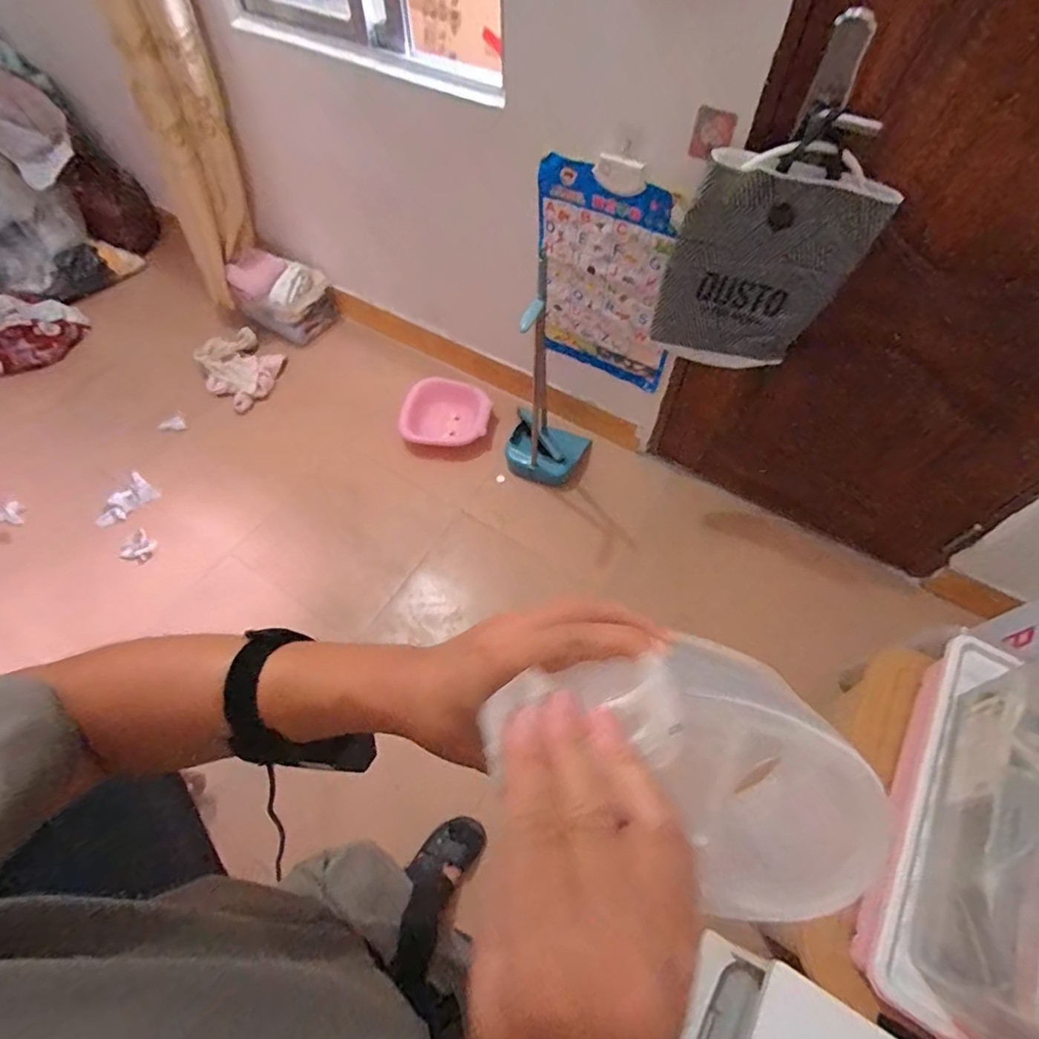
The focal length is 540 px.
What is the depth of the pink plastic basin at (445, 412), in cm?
182.1
